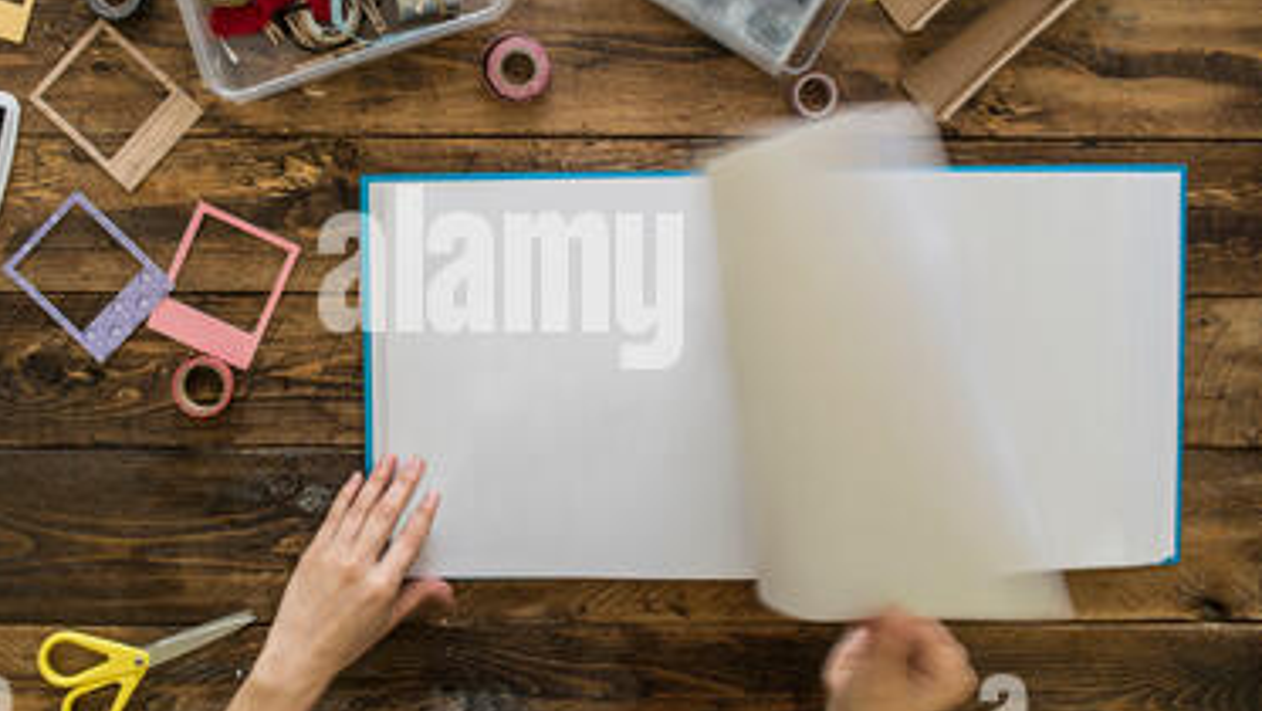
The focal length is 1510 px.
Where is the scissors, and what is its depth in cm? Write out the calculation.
Position in the image: (120, 665)
Edge pixels: (52, 685), (252, 617)
Apparent span = sqrt((252 - 52)^2 + (685 - 617)^2) = 211 px
True span: about 14.8 cm
Depth = focal length * true span / apparent span = 1510 * 14.8 / 211 = 105.9 cm
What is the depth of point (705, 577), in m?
1.047
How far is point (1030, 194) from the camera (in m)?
1.035
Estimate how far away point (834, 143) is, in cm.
92.2
